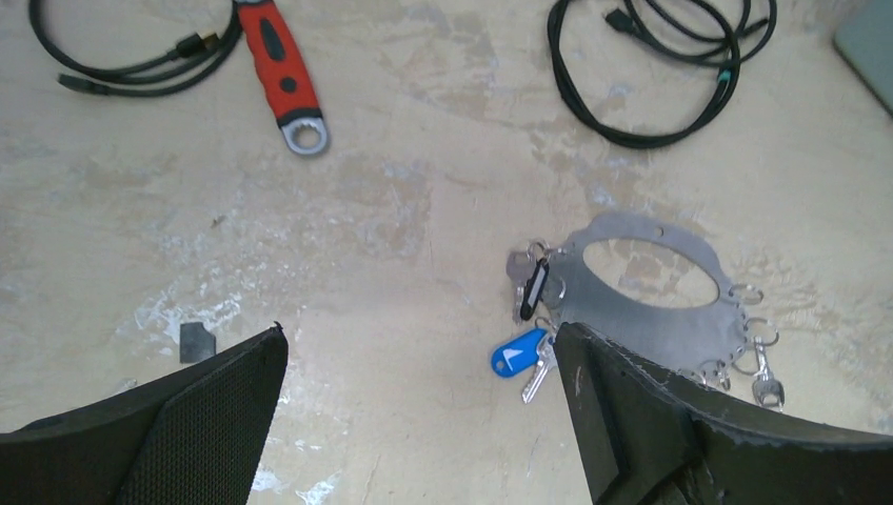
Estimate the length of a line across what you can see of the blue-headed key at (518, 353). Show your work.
Actual span ≈ 3.7 cm
Opposite edges: (492, 368), (537, 344)
Apparent span = √((537 − 492)² + (368 − 344)²) = 51 px
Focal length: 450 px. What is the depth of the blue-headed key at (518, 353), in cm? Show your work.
Distance = focal length × actual span / apparent span = 450 × 3.7 / 51 = 32.6 cm
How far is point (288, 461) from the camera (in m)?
0.294
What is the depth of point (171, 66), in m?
0.345
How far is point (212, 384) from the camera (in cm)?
9.3
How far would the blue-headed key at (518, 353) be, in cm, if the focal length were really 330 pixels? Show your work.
Distance = focal length × actual span / apparent span = 330 × 3.7 / 51 = 23.9 cm
